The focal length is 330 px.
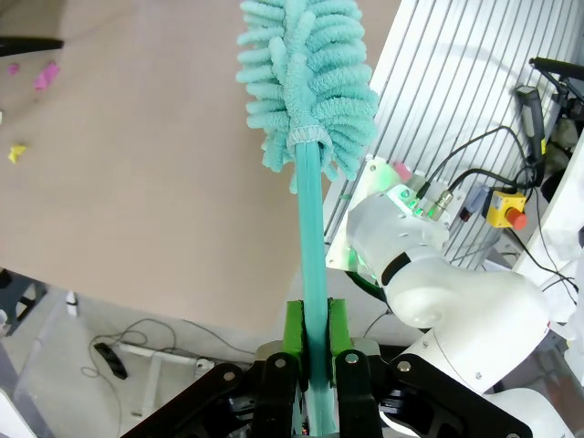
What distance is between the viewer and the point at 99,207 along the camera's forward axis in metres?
0.414

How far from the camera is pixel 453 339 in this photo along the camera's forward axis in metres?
0.323

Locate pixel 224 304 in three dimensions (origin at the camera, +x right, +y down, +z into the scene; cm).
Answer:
(-11.9, 12.9, 52.3)

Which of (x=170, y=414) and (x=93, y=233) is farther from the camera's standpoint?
(x=93, y=233)

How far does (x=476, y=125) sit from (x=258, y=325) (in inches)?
22.00

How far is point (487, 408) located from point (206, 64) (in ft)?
1.298

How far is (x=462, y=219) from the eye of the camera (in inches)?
25.72

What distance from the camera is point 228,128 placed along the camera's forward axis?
15.27 inches

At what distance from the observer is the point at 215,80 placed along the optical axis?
0.357 m

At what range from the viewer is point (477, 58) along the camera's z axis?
502 millimetres

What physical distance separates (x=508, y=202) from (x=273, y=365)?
67.6cm

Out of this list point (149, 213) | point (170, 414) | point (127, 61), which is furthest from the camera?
point (149, 213)

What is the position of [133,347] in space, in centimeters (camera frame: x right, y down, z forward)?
(-98.4, 73.5, 174.6)

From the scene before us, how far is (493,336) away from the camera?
0.292 metres

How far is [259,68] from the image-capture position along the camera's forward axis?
0.121 meters

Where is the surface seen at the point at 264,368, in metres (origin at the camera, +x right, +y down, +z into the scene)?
(-0.011, 0.046, 0.101)

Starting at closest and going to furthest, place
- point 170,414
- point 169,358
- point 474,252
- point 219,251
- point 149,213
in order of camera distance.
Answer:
point 170,414 → point 149,213 → point 219,251 → point 474,252 → point 169,358

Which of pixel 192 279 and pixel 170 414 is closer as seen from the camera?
pixel 170 414

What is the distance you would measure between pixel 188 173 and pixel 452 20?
1.689 ft

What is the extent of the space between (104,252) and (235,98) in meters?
0.305

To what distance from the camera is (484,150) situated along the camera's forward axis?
59.1 cm

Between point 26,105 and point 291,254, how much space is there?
449 mm

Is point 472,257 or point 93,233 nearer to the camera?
point 93,233
